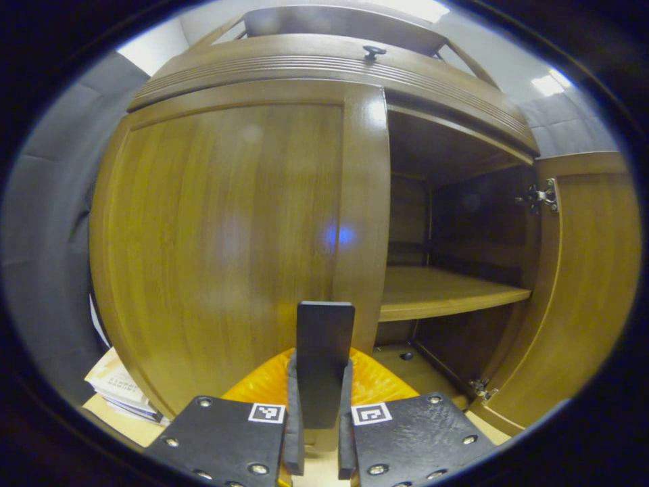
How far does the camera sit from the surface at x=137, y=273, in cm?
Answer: 14.2 cm
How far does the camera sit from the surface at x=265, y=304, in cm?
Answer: 15.3 cm
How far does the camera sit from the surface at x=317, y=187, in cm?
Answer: 15.2 cm
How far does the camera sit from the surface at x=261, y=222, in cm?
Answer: 15.1 cm
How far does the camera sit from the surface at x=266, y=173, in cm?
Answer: 15.0 cm
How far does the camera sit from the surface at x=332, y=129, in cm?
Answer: 15.1 cm
